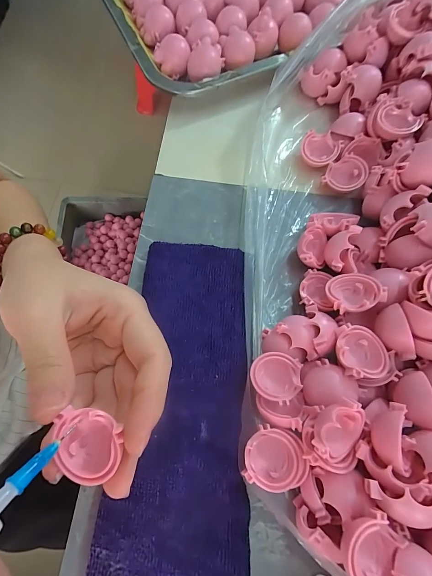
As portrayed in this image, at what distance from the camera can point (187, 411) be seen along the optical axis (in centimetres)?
16.5

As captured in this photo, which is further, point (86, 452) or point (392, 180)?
point (392, 180)

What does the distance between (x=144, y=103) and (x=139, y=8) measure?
1121 mm

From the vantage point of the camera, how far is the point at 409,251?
19.4cm

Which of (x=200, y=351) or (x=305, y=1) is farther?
(x=305, y=1)

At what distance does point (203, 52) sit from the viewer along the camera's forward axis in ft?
0.849

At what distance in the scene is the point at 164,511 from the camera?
0.142 meters

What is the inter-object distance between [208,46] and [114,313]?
255 mm

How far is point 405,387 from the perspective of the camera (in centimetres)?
15.8

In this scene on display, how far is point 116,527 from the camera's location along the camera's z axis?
0.137m

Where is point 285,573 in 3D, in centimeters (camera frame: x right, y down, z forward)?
(3.7, 15.6, 14.5)

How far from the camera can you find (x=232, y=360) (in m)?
0.179

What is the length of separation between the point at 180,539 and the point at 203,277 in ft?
0.507

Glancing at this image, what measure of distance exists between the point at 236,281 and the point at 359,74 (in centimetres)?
19.6

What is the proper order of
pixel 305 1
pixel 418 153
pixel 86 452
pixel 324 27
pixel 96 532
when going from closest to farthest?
pixel 86 452 < pixel 96 532 < pixel 418 153 < pixel 324 27 < pixel 305 1

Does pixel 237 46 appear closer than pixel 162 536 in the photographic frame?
No

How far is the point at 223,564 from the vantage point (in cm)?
13.7

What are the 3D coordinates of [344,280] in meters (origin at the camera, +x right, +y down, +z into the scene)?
(0.081, -0.004, 0.192)

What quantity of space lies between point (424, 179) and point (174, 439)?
226 mm

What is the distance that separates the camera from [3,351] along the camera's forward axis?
0.212 metres

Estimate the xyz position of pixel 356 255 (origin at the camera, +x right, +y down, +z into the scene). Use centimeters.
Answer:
(9.8, -2.1, 21.3)

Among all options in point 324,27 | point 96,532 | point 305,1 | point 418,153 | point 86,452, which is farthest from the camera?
point 305,1

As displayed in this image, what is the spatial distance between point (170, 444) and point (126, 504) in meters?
0.038
